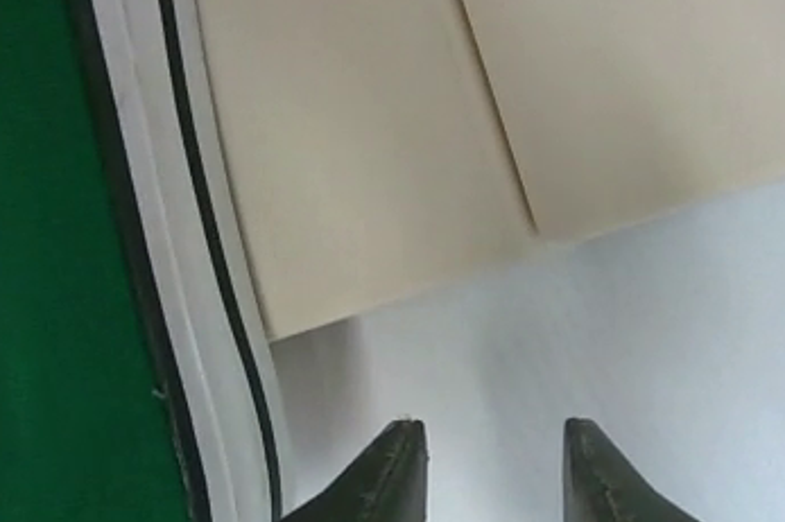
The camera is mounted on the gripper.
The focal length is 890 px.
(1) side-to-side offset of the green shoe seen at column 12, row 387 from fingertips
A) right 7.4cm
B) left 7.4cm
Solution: B
